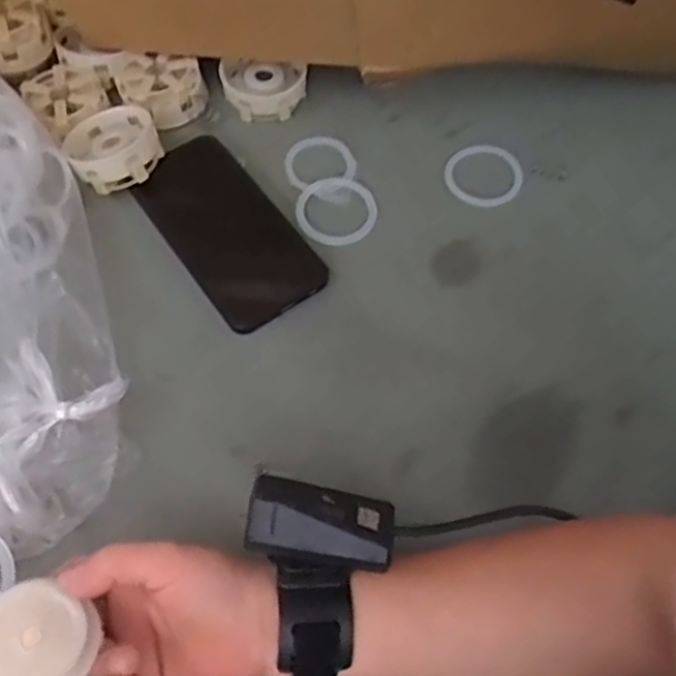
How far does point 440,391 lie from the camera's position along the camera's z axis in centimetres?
43.3

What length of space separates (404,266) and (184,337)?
156 mm

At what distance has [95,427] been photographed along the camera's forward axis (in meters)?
0.410

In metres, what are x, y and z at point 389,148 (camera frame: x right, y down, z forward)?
(0.040, -0.148, 0.551)

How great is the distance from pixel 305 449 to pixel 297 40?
0.313m

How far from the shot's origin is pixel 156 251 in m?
0.499

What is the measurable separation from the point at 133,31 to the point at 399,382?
350 millimetres

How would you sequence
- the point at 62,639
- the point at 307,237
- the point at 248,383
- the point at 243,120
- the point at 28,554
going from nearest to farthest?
the point at 62,639 < the point at 28,554 < the point at 248,383 < the point at 307,237 < the point at 243,120

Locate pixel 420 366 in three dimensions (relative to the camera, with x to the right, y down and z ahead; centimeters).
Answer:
(5.2, 1.8, 44.5)

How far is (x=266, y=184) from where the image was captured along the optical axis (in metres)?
0.530

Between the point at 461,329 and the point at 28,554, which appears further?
the point at 461,329

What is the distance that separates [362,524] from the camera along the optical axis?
333mm

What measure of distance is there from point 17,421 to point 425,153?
0.350 meters

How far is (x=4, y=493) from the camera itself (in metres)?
0.371

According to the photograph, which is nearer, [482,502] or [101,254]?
[482,502]

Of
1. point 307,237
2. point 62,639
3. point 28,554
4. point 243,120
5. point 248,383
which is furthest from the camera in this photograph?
point 243,120

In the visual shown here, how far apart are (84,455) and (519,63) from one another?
0.419 m

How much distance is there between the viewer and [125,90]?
542mm

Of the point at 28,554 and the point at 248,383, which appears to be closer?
the point at 28,554

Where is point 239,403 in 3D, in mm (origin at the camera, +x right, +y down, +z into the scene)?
(-62, 41, 443)

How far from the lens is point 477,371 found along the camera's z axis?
442 mm

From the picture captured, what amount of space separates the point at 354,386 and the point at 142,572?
173 mm

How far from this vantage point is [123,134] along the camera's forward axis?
1.680ft
